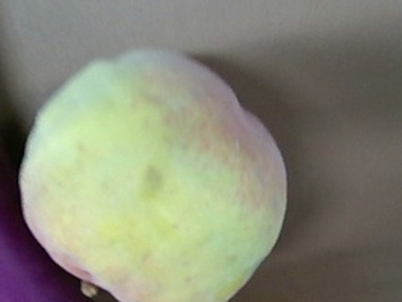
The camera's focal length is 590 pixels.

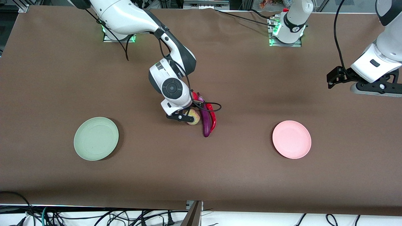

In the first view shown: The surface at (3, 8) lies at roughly 0.210 meters from the camera.
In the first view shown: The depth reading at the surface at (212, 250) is 0.154 meters.
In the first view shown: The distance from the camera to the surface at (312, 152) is 0.211 meters.
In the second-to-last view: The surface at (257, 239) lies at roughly 0.161 meters from the camera.
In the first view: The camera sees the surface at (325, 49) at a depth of 0.201 meters.
